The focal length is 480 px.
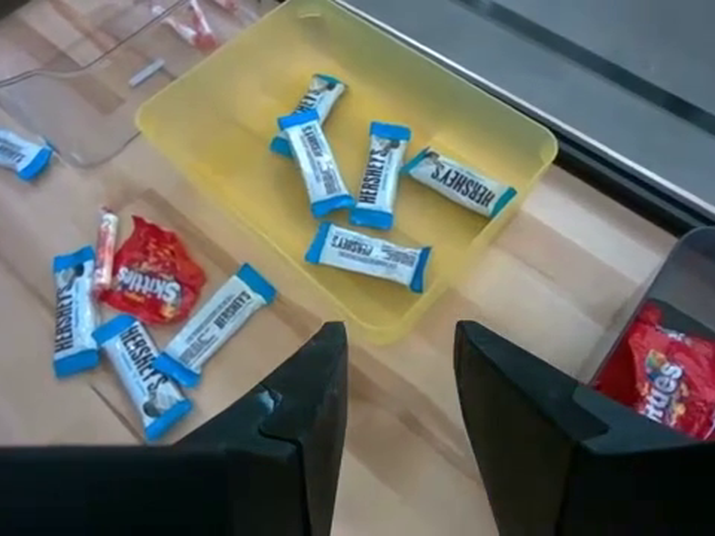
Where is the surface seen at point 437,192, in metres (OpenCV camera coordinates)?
(0.063, -0.059, 0.382)

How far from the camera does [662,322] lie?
323 mm

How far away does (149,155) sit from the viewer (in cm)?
41.8

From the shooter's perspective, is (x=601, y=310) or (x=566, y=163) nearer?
(x=601, y=310)

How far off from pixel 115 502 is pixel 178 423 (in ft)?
1.034

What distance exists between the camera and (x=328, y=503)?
81 millimetres

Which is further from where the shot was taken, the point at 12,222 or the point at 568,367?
the point at 12,222

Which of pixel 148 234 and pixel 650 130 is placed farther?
pixel 650 130

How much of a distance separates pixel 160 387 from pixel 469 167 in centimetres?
28.0

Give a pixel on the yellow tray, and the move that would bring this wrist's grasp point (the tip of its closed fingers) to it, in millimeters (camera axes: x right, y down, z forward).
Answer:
(340, 134), offset (-27, -131, 305)

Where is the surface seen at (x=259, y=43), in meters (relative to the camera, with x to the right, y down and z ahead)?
(-0.081, -0.187, 0.402)

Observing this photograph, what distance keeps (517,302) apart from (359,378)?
0.124 metres

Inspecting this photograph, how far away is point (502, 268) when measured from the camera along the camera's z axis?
0.355 m

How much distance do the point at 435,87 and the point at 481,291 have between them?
0.164m

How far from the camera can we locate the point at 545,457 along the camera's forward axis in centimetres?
6.6

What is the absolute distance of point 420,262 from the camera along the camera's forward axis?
341 mm

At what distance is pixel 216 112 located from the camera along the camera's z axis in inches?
16.01

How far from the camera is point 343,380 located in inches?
3.58
